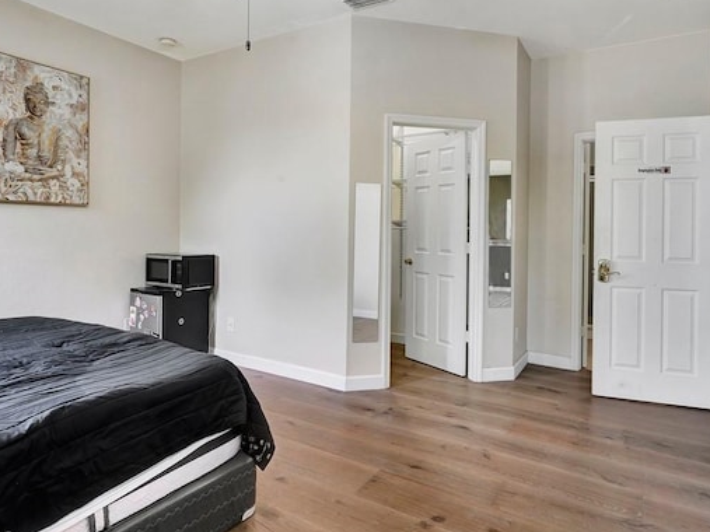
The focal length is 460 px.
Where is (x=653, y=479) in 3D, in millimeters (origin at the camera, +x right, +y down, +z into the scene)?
(1486, 1062, 2299)

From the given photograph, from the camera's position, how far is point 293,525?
6.36 feet

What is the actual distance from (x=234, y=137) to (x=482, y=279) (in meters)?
2.49

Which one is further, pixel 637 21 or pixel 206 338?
pixel 206 338

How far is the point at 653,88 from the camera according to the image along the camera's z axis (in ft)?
12.2

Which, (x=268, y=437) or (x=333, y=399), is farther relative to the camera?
(x=333, y=399)

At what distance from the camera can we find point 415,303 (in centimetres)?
444

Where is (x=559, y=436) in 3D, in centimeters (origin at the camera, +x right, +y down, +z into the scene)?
(123, 103, 279)

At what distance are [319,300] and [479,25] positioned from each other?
249cm

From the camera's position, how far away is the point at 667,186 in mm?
3270

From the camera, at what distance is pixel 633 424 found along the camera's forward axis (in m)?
2.98

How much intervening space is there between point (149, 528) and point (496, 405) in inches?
95.8

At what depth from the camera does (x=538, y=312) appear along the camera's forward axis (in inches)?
168

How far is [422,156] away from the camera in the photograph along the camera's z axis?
4.30 meters

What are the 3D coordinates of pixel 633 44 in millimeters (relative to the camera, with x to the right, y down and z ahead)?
(2320, -1848, 3774)

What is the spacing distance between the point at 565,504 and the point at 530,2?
312 centimetres

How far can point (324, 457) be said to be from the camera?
2.53 m

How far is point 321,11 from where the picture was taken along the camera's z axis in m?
3.42

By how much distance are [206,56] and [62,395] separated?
12.2 feet

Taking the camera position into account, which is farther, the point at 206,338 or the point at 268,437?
the point at 206,338

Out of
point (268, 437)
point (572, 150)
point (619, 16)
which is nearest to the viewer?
point (268, 437)

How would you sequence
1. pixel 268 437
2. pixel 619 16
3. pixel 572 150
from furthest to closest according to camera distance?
pixel 572 150
pixel 619 16
pixel 268 437

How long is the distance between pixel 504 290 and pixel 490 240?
1.44 ft
